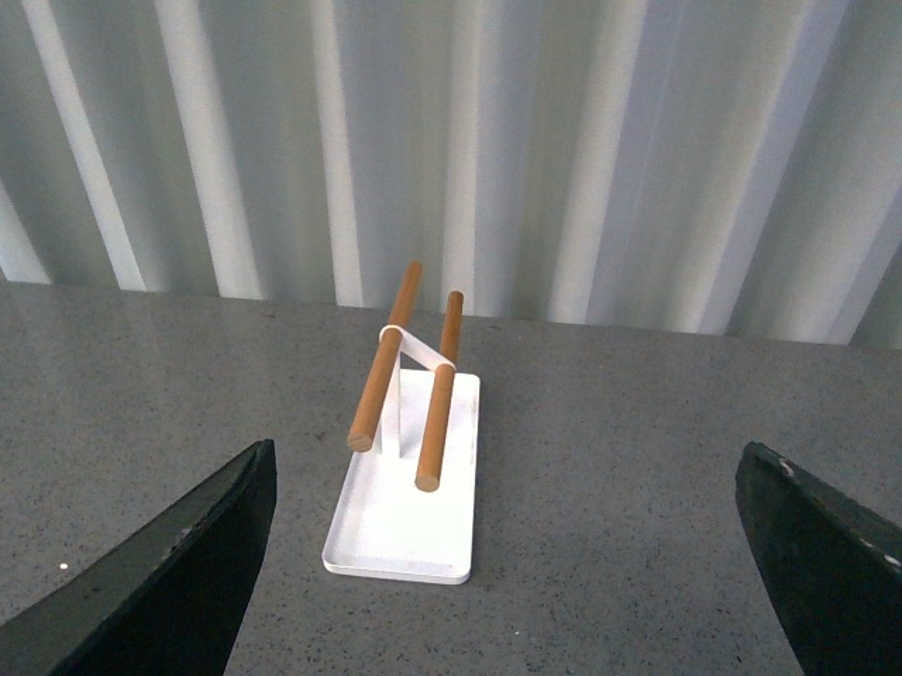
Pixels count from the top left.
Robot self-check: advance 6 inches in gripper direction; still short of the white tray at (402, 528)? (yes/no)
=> Yes
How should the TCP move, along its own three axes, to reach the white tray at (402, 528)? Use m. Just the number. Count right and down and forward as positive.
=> -0.045, 0.264, 0.223
